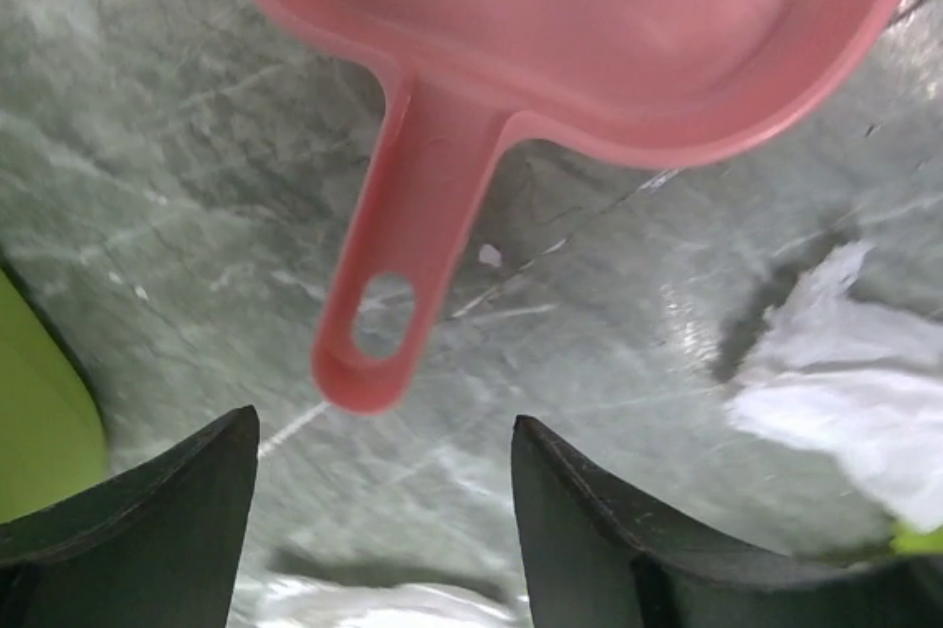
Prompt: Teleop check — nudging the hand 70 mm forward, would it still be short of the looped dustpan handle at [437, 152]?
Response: No.

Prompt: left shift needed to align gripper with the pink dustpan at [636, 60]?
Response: No.

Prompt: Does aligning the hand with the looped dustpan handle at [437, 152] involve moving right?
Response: Yes.

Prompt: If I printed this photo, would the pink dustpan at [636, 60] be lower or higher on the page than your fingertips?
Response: In the photo, the pink dustpan at [636, 60] appears higher than the fingertips.

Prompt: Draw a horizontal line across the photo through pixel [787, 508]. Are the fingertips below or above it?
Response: In the photo, the fingertips are above pixel [787, 508].

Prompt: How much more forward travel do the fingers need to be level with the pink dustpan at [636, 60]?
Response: Around 6.9 cm to go.

